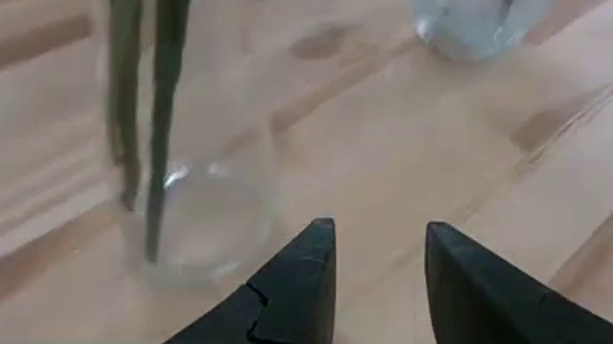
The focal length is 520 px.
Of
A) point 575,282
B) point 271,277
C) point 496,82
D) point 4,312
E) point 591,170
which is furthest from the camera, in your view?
point 496,82

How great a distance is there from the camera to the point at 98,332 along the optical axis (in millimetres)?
180

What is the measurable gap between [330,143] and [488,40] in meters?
0.105

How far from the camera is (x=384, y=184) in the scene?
0.734ft

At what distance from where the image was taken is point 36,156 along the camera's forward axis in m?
0.216

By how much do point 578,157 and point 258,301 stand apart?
0.734 ft

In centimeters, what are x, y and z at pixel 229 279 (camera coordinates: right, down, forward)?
(-2.8, 3.9, 19.4)

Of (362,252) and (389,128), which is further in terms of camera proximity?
(389,128)

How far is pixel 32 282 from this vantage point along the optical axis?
187 millimetres

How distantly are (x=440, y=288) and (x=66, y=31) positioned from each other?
23.4cm

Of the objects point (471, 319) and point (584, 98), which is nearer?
point (471, 319)

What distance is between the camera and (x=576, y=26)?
11.92 inches

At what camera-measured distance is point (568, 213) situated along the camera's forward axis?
224 millimetres

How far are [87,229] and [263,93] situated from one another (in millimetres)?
97

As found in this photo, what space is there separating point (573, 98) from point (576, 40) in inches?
2.00

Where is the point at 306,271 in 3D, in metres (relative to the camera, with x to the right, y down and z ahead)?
(0.000, 0.015, 0.080)

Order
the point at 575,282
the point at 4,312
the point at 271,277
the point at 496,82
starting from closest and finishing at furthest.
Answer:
the point at 271,277 → the point at 4,312 → the point at 575,282 → the point at 496,82

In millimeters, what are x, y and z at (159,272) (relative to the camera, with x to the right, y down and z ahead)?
(-53, 37, 193)

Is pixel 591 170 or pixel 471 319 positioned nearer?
pixel 471 319

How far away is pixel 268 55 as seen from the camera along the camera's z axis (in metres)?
0.261

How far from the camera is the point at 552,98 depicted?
0.265 m

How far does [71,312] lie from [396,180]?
0.442ft

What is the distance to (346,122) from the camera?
24.2cm
